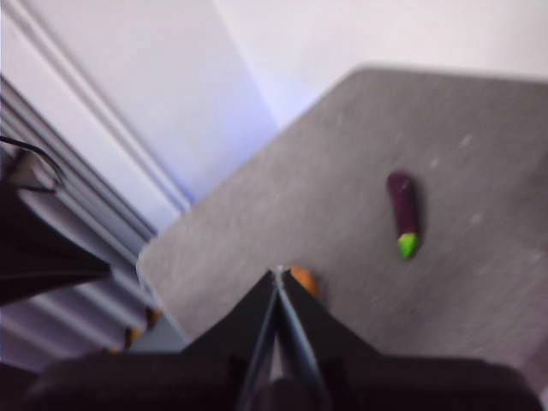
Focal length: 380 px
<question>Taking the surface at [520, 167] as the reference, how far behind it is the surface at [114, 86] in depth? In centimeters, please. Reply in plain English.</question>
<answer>by 59.7 cm</answer>
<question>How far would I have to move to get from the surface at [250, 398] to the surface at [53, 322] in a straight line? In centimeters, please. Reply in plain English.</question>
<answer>About 167.2 cm, straight-line.</answer>
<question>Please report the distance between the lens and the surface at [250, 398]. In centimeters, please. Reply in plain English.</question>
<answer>Around 7.9 cm.</answer>
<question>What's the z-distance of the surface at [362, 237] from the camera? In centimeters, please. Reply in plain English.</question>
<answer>Looks like 63.5 cm.</answer>
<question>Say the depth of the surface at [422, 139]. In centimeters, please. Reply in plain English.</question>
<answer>About 74.1 cm.</answer>
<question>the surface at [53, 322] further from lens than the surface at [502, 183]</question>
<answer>yes</answer>
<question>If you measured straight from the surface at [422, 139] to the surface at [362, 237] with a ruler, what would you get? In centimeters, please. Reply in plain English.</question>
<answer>My estimate is 24.8 cm.</answer>
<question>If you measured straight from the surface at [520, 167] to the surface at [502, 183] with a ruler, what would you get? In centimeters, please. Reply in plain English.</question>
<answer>4.2 cm or so.</answer>
